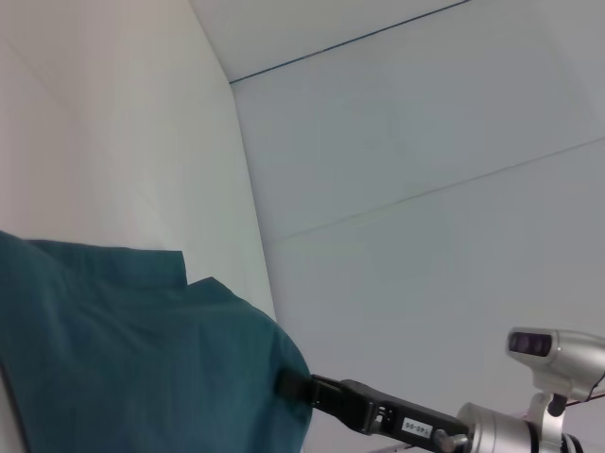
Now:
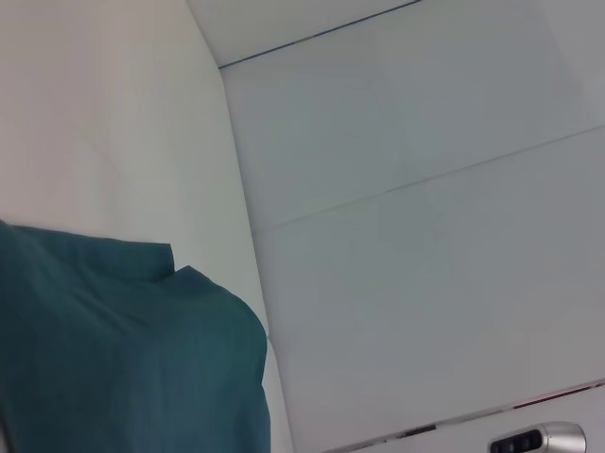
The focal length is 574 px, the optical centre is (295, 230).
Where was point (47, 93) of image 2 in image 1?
[65, 112]
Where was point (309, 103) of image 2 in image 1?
[319, 116]
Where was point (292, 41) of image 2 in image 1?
[302, 55]
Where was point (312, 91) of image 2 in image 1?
[322, 104]
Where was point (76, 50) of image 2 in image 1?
[91, 69]
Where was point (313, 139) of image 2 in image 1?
[323, 151]
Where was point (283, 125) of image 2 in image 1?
[293, 138]
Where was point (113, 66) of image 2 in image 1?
[128, 84]
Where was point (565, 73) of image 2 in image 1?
[573, 84]
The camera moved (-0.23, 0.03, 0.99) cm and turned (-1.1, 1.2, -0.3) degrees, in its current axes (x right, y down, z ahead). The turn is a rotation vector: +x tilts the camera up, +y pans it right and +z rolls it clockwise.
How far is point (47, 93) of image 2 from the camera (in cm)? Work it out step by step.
In image 1: (65, 112)
Lens distortion: small
Corrected for the turn = (65, 112) rotated by (1.1, -1.2, 0.3) degrees = (51, 98)
Parallax in y = 98 - 93 = 5 px, too small to triangulate
Depth by eye ≈ 38.8 cm
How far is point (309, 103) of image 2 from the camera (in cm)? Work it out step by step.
In image 1: (319, 116)
Lens distortion: small
Corrected for the turn = (319, 116) rotated by (1.1, -1.2, 0.3) degrees = (308, 105)
Parallax in y = 105 - 103 = 2 px, too small to triangulate
Depth by eye ≈ 106.1 cm
